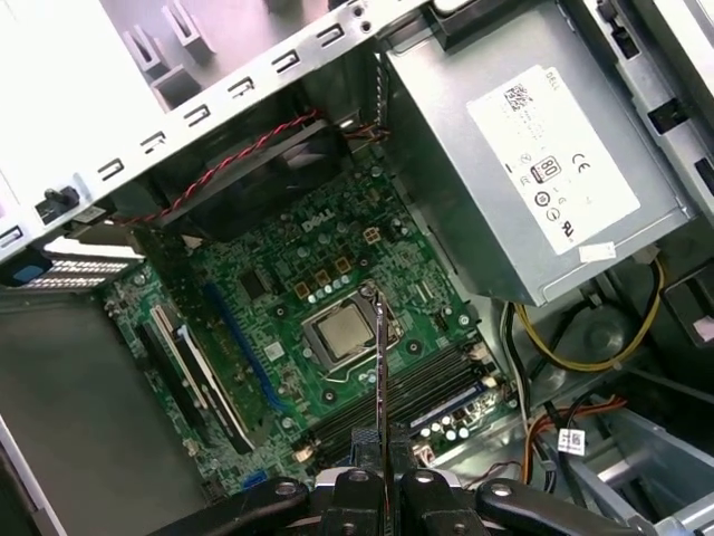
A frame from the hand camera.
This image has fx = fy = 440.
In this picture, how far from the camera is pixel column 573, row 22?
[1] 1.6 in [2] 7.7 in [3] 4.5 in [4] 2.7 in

2

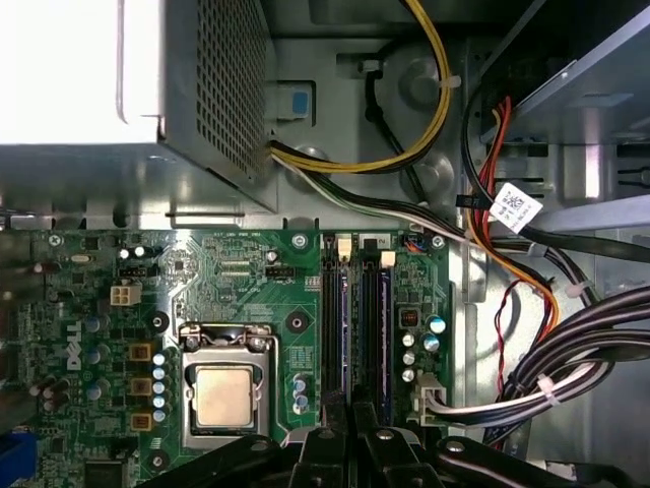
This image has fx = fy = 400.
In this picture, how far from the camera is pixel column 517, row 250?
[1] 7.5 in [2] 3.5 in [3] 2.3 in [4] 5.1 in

1

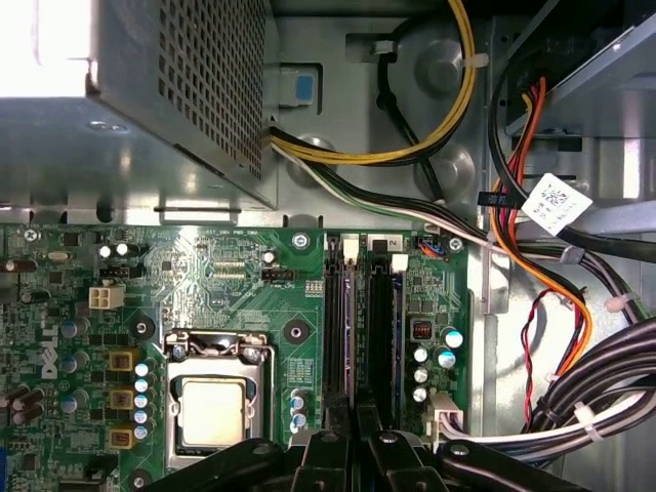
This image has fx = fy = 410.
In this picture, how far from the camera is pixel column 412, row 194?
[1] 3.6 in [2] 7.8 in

2

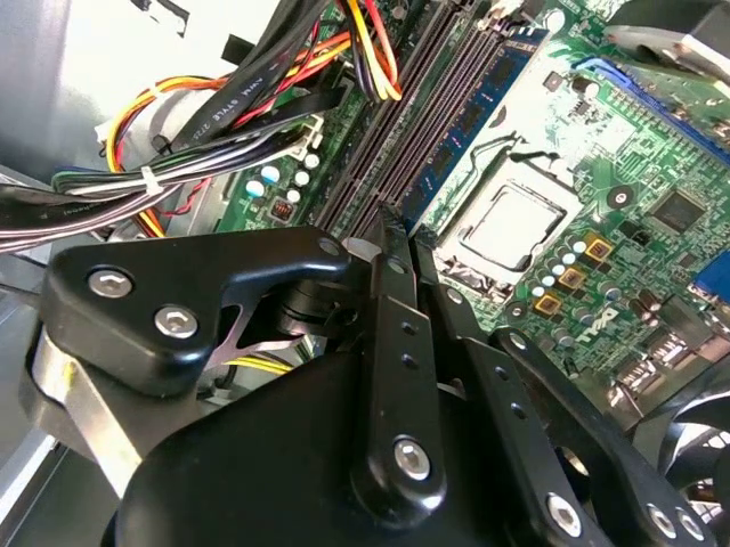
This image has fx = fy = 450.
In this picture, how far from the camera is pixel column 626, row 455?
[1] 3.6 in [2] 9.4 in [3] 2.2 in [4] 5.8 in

1

